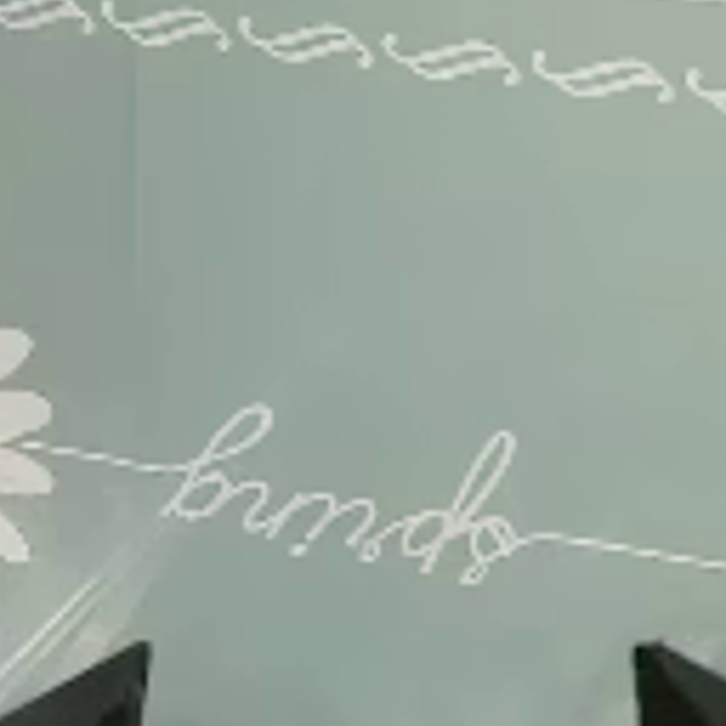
Question: i need the depth for the surface at (246, 36)
No need to be exact.
Answer: about 32 cm

Question: How far apart, point to point, are the surface at (581, 689) and the surface at (445, 212)? No need to be exact.
Answer: about 14 cm

Question: Determine whether the surface at (717, 133) is positioned at a distance of less than 42 cm from the camera. (yes/no)
Answer: yes

Question: What's the distance between the surface at (246, 36) and the surface at (604, 235)? No need to be exact.
Answer: about 10 cm

Question: Along the viewing direction, how far away is the surface at (467, 150)? No need to be exact.
Answer: about 32 cm

